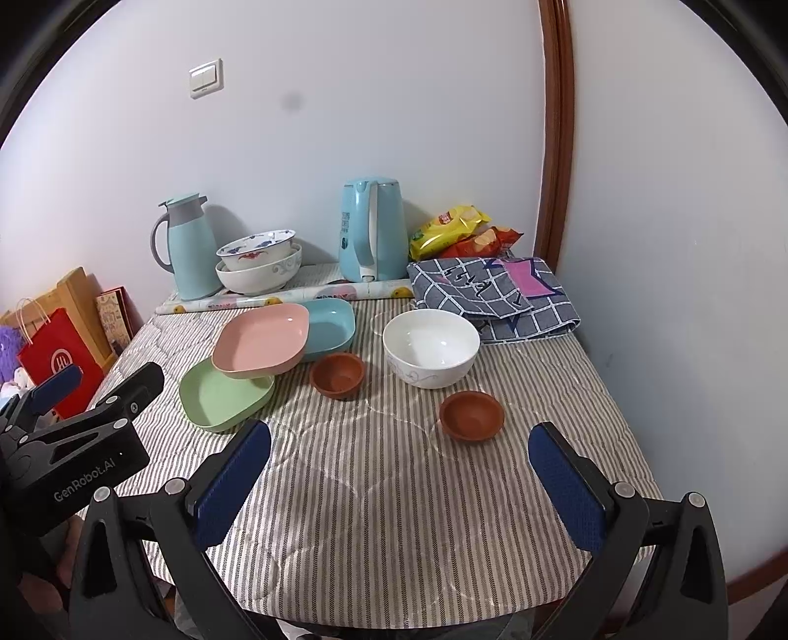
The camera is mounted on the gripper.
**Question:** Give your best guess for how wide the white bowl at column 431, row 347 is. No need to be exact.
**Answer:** approximately 12 centimeters

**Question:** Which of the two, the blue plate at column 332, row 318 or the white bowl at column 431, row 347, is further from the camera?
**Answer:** the blue plate

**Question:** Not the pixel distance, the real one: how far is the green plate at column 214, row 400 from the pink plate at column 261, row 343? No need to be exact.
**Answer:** approximately 11 centimeters

